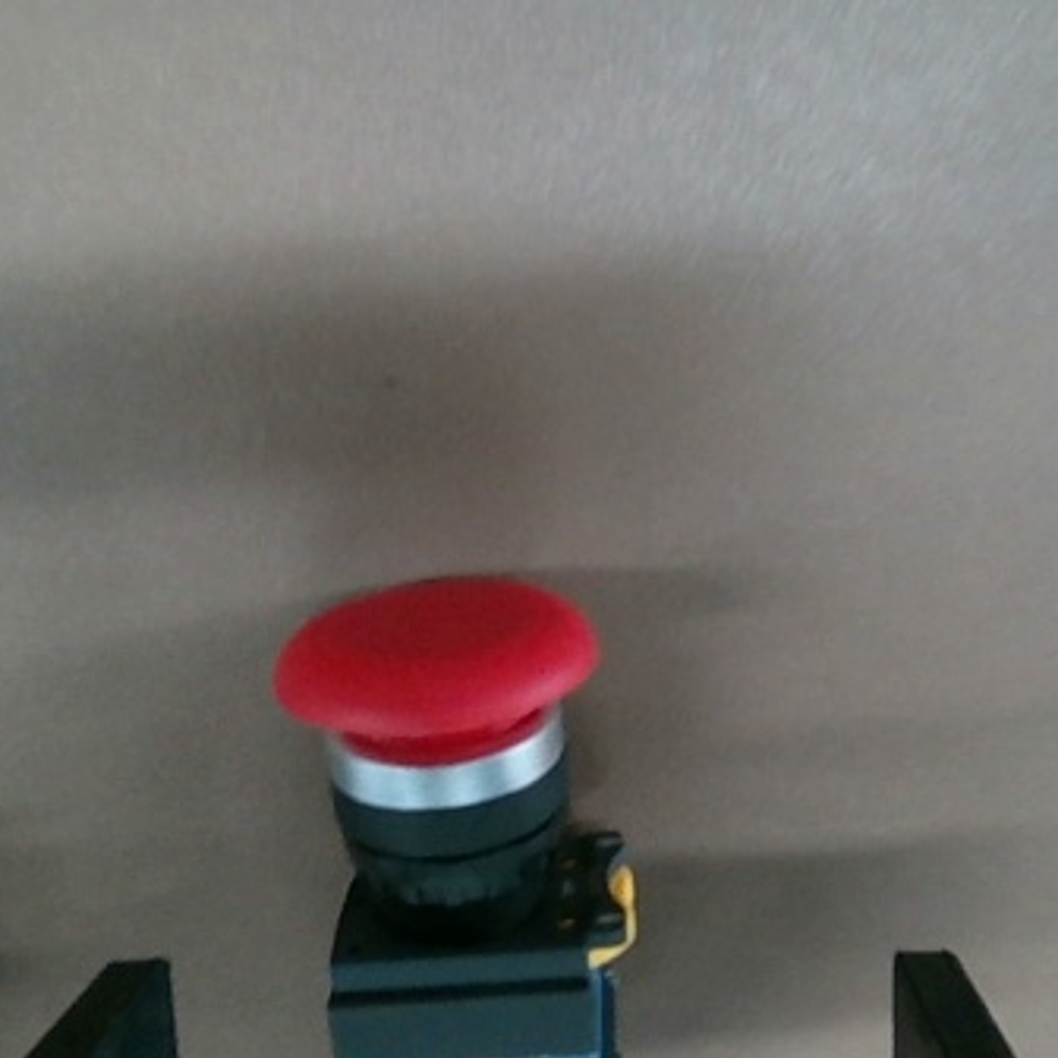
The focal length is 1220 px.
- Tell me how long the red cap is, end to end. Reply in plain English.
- The real-world length of the red cap comes to approximately 41 mm.
